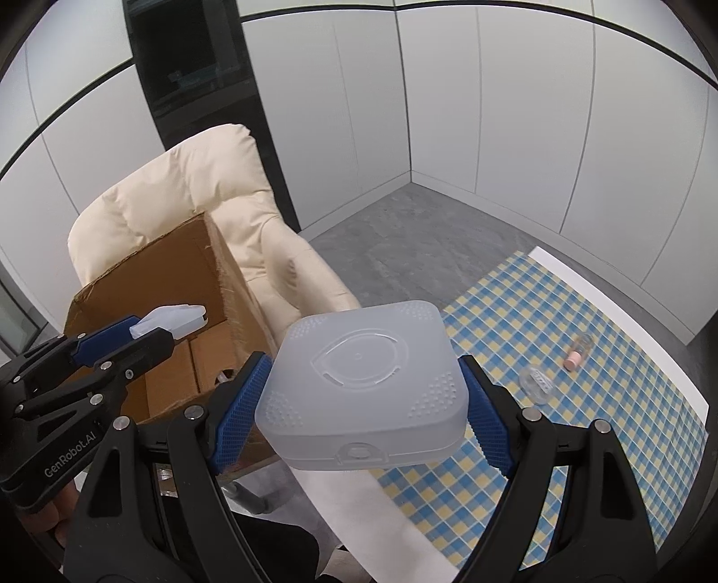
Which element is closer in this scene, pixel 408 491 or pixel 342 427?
pixel 342 427

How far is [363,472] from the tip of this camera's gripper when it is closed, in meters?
0.215

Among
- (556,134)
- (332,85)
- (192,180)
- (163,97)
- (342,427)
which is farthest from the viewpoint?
(332,85)

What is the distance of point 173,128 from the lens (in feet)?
2.058

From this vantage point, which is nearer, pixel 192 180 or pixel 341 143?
pixel 192 180

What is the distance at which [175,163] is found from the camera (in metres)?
0.452

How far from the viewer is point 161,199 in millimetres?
455

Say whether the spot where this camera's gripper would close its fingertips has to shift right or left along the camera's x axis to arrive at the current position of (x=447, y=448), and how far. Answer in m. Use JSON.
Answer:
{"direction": "right", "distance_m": 0.034}

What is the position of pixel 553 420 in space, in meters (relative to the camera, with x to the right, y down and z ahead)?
(0.239, 0.170, 0.248)

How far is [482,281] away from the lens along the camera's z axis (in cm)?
41.3

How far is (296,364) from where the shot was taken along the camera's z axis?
114mm

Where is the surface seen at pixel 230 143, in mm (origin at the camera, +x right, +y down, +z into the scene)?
(-262, -282, 462)

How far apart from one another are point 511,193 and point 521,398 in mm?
1083

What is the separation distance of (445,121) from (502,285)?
1059mm

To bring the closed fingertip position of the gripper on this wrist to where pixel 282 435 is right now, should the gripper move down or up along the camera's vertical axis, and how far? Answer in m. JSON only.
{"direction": "down", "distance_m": 0.019}

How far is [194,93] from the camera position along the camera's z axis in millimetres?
606

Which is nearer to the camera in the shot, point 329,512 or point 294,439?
point 294,439

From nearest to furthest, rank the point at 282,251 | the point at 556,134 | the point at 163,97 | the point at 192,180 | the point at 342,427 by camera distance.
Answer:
the point at 342,427
the point at 282,251
the point at 192,180
the point at 163,97
the point at 556,134

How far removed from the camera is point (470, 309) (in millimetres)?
382

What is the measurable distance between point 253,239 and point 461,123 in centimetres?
107.0

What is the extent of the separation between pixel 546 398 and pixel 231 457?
0.344m

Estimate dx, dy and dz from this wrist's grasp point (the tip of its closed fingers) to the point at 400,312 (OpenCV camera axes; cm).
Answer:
(1.8, -2.2, 0.1)

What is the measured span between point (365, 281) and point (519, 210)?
787 millimetres

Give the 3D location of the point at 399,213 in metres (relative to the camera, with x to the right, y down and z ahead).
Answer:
(0.195, -0.347, 1.338)

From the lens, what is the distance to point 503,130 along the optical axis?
908 mm

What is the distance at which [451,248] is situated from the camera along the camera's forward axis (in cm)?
112.3

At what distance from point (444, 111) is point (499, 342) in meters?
1.167
